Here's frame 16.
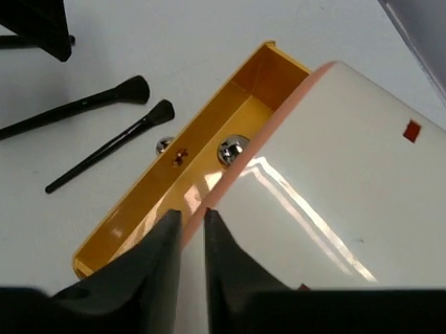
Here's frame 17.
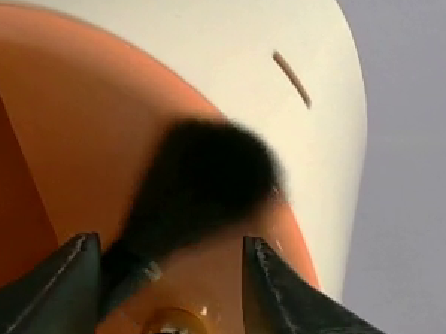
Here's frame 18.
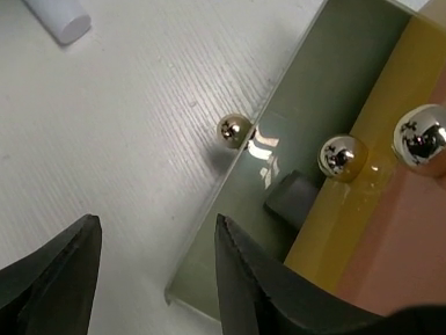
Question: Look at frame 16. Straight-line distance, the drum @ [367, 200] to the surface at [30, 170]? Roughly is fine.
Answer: 38 centimeters.

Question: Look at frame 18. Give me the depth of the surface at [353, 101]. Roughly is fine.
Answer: 27 centimeters.

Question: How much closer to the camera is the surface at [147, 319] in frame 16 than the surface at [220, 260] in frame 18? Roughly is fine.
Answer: 6 centimeters.

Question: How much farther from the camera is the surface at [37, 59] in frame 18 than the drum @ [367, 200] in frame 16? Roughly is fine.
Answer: 15 centimeters.

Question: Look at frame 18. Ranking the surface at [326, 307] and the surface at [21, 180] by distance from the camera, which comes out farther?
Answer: The surface at [21, 180].

